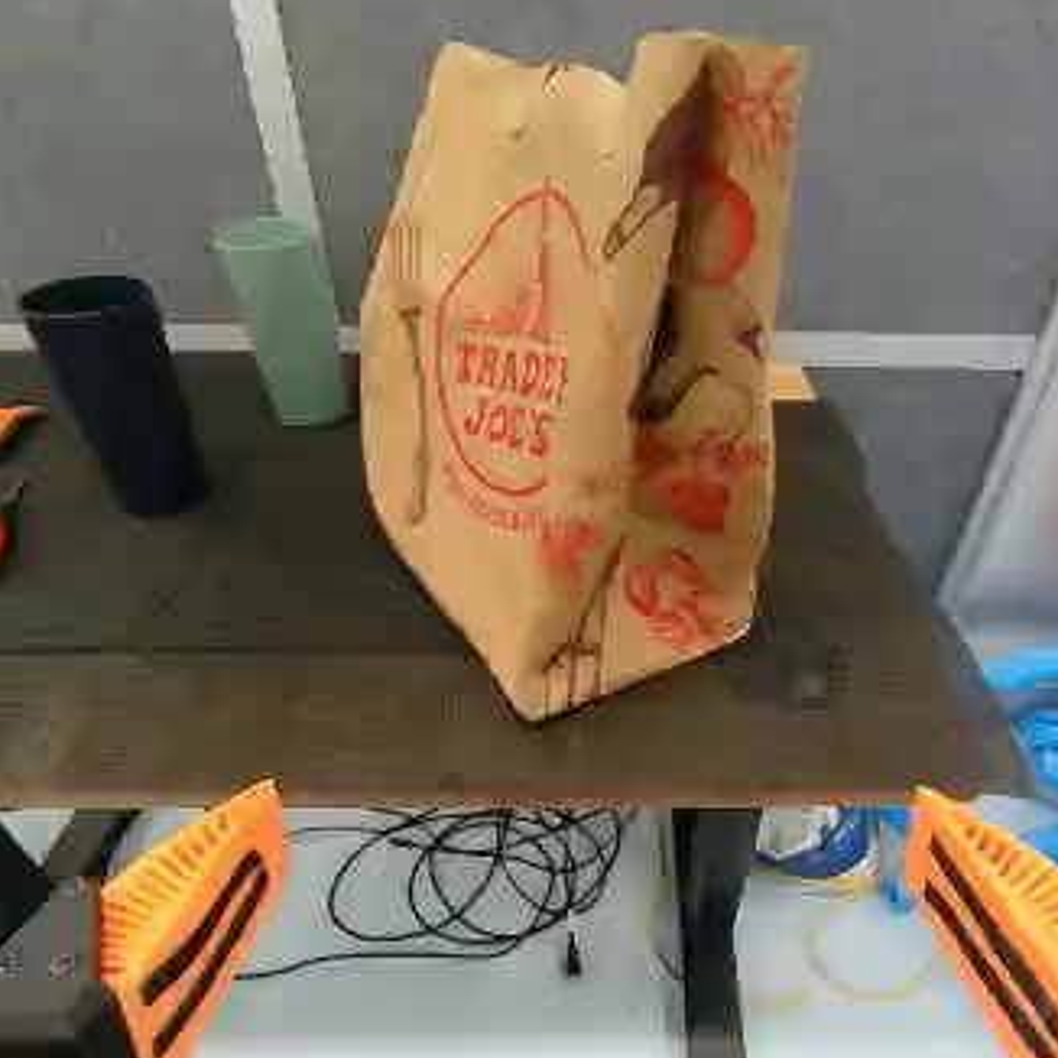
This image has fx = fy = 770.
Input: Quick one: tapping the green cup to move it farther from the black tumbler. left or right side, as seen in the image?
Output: Left
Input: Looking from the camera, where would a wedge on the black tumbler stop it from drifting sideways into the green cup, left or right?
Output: Right
